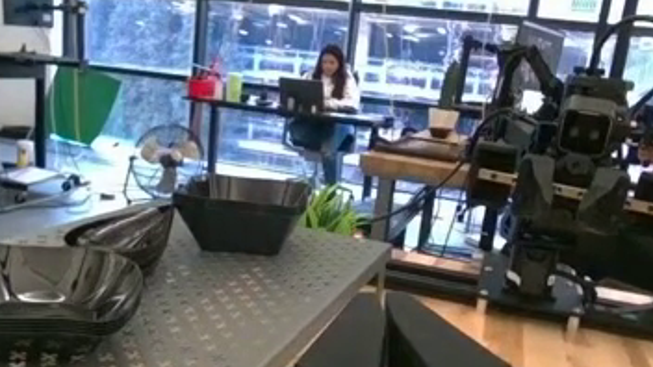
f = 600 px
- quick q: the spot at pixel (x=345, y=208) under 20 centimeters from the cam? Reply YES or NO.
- NO
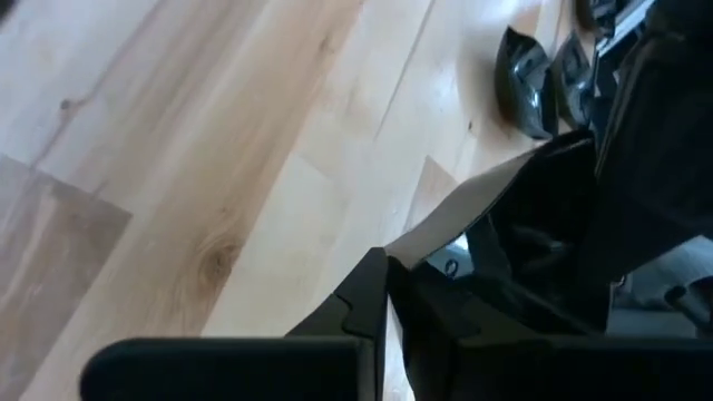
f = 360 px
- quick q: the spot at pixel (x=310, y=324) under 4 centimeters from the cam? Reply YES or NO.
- NO
